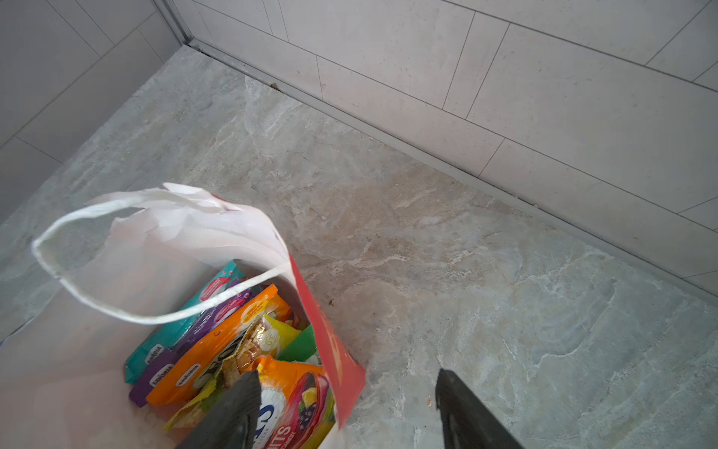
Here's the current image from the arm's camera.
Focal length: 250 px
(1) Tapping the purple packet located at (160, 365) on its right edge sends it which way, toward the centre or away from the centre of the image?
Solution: Away from the centre
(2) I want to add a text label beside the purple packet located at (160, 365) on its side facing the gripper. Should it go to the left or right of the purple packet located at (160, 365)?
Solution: Right
